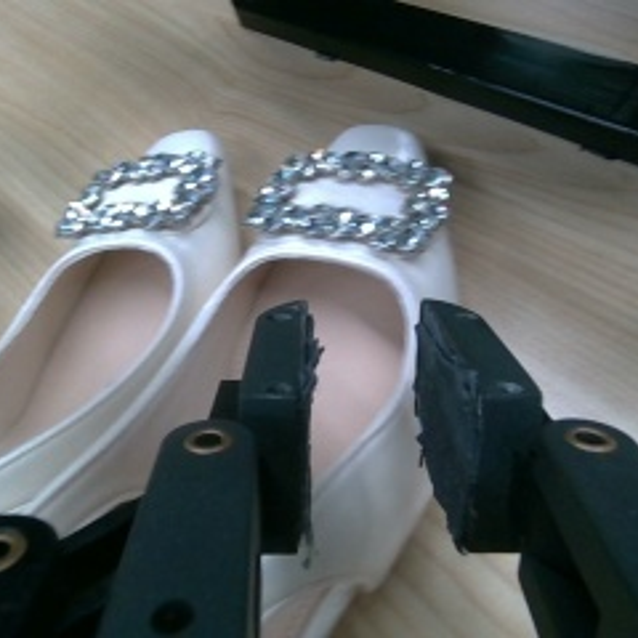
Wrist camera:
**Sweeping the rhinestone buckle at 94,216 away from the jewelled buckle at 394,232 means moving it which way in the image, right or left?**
Left

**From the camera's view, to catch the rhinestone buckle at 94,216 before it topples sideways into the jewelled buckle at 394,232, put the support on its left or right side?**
Right

